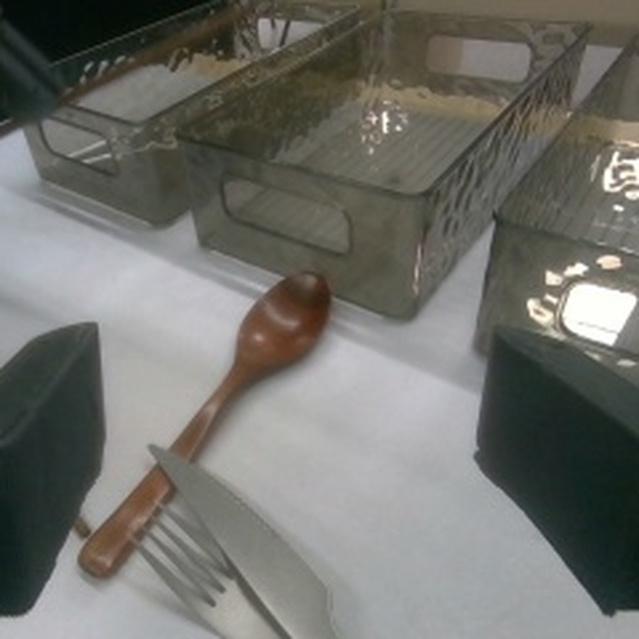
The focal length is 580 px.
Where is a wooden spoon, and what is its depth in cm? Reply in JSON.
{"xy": [283, 323], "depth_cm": 29.0}
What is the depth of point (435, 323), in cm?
30.2
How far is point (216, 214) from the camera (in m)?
0.344
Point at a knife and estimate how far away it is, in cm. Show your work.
Position in the image: (291, 592)
Edge pixels: (226, 556), (265, 523)
Apparent size = sqrt((265 - 226)**2 + (556 - 523)**2) = 51 px
True size ~ 1.8 cm
Distance = focal length * true size / apparent size = 580 * 1.8 / 51 = 20.5 cm
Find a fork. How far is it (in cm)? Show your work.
Position in the image: (203, 581)
Edge pixels: (186, 603), (230, 565)
Apparent size = sqrt((230 - 186)**2 + (603 - 565)**2) = 58 px
True size ~ 2.1 cm
Distance = focal length * true size / apparent size = 580 * 2.1 / 58 = 21.0 cm
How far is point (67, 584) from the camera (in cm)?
22.0
